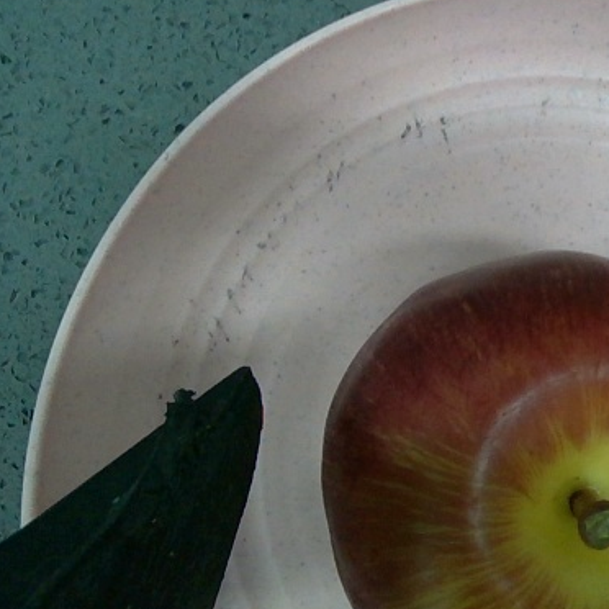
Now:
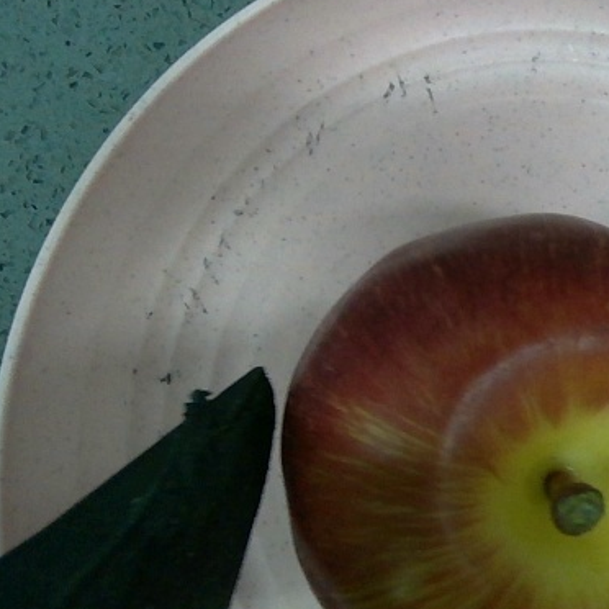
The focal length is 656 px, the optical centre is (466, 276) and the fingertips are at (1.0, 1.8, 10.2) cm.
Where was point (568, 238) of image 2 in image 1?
[584, 275]
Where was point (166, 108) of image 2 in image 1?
[197, 149]
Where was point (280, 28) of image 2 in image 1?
[306, 74]
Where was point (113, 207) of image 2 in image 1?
[146, 241]
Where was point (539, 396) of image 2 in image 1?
[564, 421]
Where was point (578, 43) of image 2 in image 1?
[586, 89]
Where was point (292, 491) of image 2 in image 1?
[335, 515]
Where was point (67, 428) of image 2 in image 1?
[97, 451]
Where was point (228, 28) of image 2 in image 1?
[257, 75]
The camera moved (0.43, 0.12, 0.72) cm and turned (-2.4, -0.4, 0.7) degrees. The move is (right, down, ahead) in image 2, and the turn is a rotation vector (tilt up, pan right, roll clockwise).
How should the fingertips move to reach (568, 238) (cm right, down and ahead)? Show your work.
Match in image 1: (584, 275)
Lens distortion: small
Without the rotation = (584, 275) rotated by (2.4, 0.4, -0.7) degrees = (589, 246)
Disparity in x = 589 - 568 = 21 px
Pixels from centre = 589 - 466 = 123 px
Depth = (focal length * move right - pixels from centre * move ahead) / disparity = (656 * 0.43 - 123 * 0.72) / 21 = (282.08 - 88.56) / 21 = 193.52 / 21 = 9.2 cm
Right of the camera = (x - centre x) * depth / focal length = (568 - 466) * 9.2 / 656 = 1.4 cm
Down from the camera = (y - centre y) * depth / focal length = (238 - 276) * 9.2 / 656 = -0.5 cm
Offset = (right, down, depth) - fingertips = (1.4, -0.5, 9.2) - (1.0, 1.8, 10.2) = (0.4, -2.3, -1.0) cm
Would the fingertips close on that exact spot? no
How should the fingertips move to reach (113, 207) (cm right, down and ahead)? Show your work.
Match in image 1: (146, 241)
Lens distortion: small
Without the rotation = (146, 241) rotated by (2.4, 0.4, -0.7) degrees = (150, 217)
Disparity in x = 150 - 113 = 37 px
Pixels from centre = 150 - 466 = -316 px
Depth = (focal length * move right - pixels from centre * move ahead) / disparity = (656 * 0.43 - (-316) * 0.72) / 37 = (282.08 - (-227.52)) / 37 = 509.6 / 37 = 13.8 cm
Right of the camera = (x - centre x) * depth / focal length = (113 - 466) * 13.8 / 656 = -7.4 cm
Down from the camera = (y - centre y) * depth / focal length = (207 - 276) * 13.8 / 656 = -1.5 cm
Offset = (right, down, depth) - fingertips = (-7.4, -1.5, 13.8) - (1.0, 1.8, 10.2) = (-8.4, -3.3, 3.6) cm
Would the fingertips close on that exact spot? no
